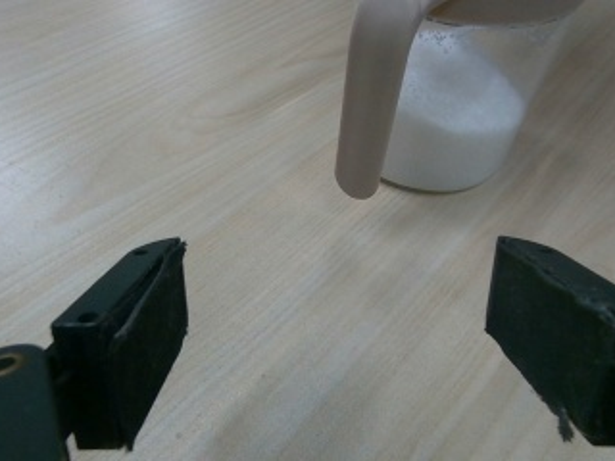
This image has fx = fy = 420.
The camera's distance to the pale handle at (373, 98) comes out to 12.5 centimeters.
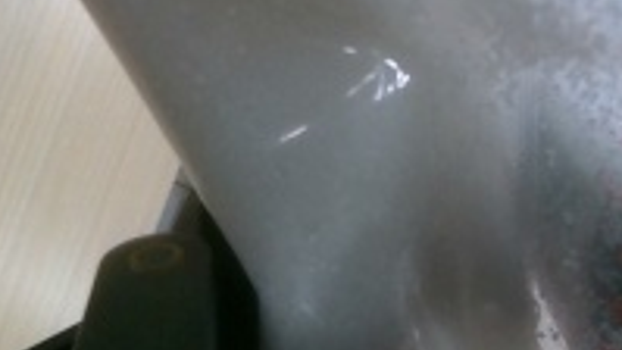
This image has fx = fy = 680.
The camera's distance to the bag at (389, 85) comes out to 7.2 centimeters.
